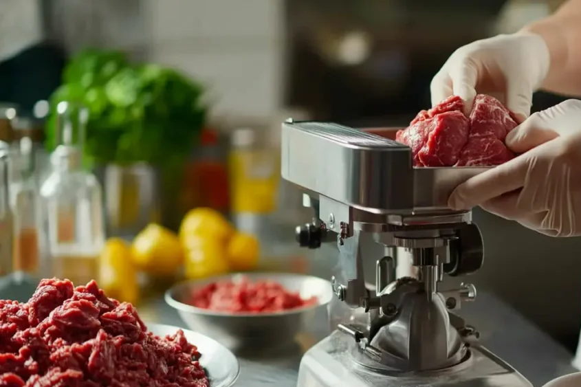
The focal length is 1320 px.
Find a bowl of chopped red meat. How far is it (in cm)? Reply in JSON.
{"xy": [251, 306], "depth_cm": 153.6}
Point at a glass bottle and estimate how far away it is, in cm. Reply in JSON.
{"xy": [71, 203], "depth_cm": 171.9}
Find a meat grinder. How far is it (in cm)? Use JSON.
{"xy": [408, 315], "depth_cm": 118.8}
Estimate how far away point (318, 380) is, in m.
1.22
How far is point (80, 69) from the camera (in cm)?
212.0
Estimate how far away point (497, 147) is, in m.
1.17
